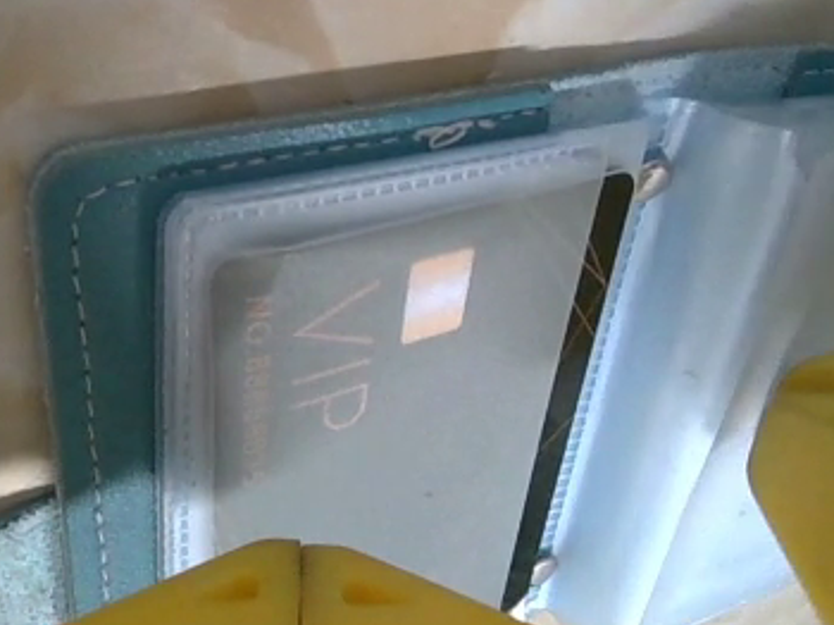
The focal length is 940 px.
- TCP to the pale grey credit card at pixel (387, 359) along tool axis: 2.3 cm
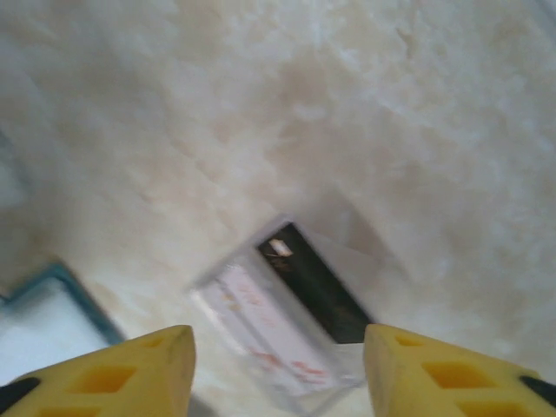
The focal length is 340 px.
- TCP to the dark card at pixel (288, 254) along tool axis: 10.2 cm
